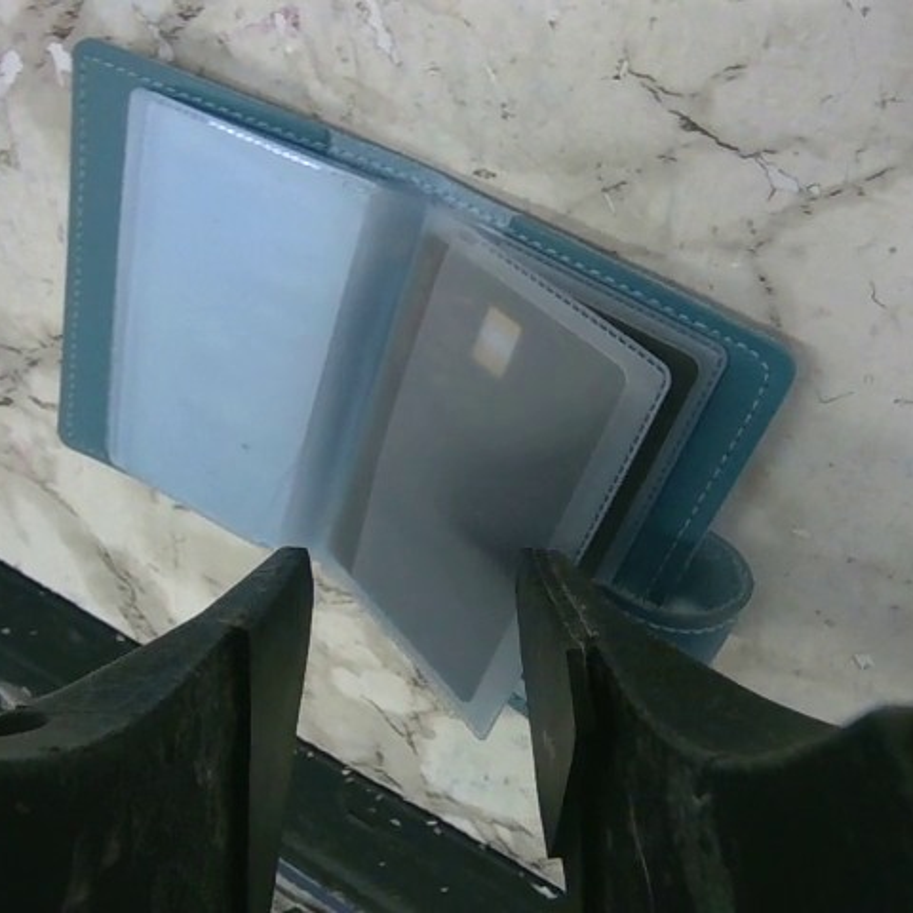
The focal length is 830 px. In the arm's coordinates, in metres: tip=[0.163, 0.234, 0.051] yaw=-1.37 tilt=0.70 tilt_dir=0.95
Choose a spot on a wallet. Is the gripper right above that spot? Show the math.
Wallet: at (390, 375)
Spot straight below the gripper: (478, 514)
Error right in the image ≈ -0.023 m
Error up in the image ≈ 0.025 m
Image right, in the arm's axes = (cos(yaw), sin(yaw)) = (cos(-1.37), sin(-1.37)) = (0.199, -0.980)
Image up, in the arm's axes = (-sin(yaw), cos(yaw)) = (0.980, 0.199)
Move = error right × image right + error up × image up = -0.023 × (0.199, -0.980) + 0.025 × (0.980, 0.199) = (0.020, 0.028) m
Target = tip + move = (0.163, 0.234) + (0.020, 0.028) = (0.183, 0.262) m
Distance to move = √(0.020² + 0.028²) = 0.034 m
Lined up (within 0.02 m)? 0.034 ≥ 0.02, so no
